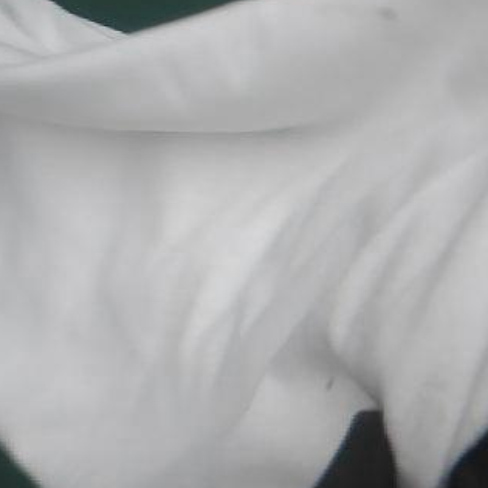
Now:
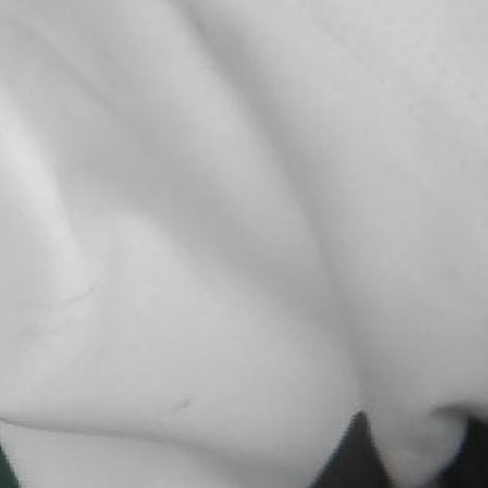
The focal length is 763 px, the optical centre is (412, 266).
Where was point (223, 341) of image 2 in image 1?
out of view
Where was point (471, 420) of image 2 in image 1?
on the gripper
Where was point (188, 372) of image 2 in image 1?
out of view
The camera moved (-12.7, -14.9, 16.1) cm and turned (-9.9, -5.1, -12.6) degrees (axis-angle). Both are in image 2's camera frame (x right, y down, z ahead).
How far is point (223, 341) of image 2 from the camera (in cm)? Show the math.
Match in image 1: out of view, so can't triangulate
Depth by eye ~ 13.9 cm
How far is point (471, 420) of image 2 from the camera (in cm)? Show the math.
Match in image 1: it moves with the camera, so can't triangulate
Depth by eye ~ 11.4 cm
